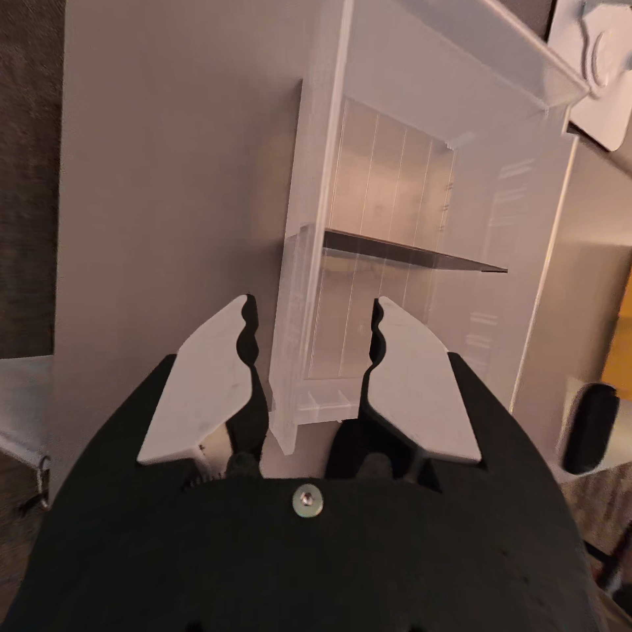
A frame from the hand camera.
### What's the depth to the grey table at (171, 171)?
about 19.3 centimeters

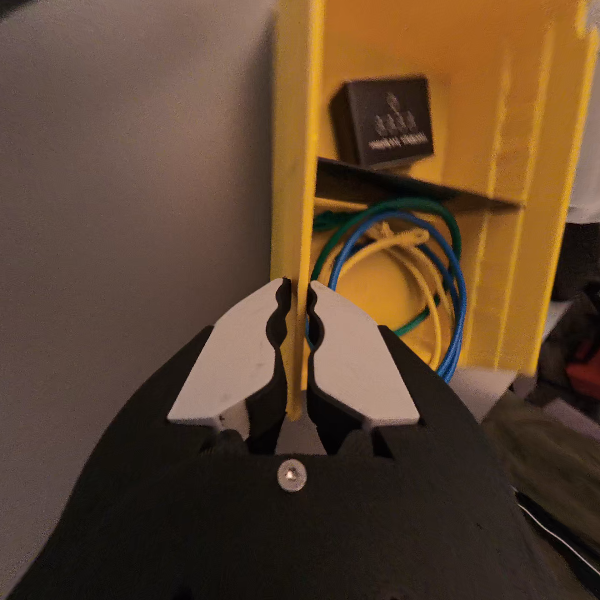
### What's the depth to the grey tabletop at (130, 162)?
about 16.8 centimeters

